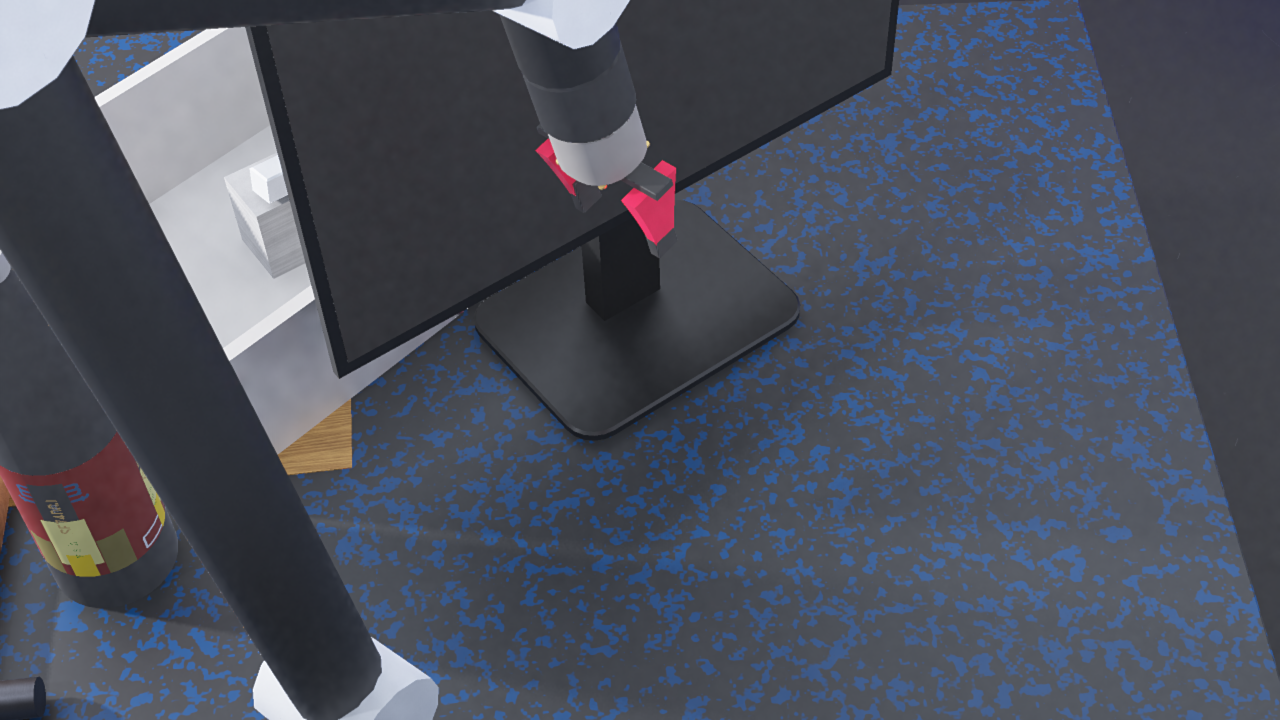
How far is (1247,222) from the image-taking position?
7.420 ft

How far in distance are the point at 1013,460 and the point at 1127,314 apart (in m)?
0.178

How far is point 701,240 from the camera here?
1400 mm

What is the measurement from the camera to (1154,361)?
1316 mm

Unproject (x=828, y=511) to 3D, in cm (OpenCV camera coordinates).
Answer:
(13.5, 10.9, 123.5)

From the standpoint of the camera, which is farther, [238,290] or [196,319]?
[238,290]

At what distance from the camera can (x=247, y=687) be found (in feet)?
3.789

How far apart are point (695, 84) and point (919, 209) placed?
0.970 feet

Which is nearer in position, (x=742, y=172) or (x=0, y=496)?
(x=0, y=496)

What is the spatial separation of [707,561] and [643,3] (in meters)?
0.387

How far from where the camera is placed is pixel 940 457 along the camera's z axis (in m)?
1.263

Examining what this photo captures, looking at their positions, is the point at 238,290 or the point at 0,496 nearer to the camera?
the point at 0,496

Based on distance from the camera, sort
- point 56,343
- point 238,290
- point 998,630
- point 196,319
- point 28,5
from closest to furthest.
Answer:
point 28,5 → point 196,319 → point 56,343 → point 998,630 → point 238,290

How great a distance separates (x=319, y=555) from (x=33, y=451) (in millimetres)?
291

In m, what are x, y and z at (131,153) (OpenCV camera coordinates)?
(-0.417, -0.169, 1.410)

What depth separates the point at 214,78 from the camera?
1436mm

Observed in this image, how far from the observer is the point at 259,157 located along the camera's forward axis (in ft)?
4.882

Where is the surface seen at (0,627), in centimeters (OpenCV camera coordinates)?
(-44.3, 18.5, 119.1)

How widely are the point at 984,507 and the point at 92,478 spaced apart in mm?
613

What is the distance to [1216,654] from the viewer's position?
3.774 ft

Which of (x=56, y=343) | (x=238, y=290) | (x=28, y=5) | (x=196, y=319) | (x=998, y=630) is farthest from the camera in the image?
(x=238, y=290)

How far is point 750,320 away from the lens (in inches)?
52.83

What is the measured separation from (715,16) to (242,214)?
434mm
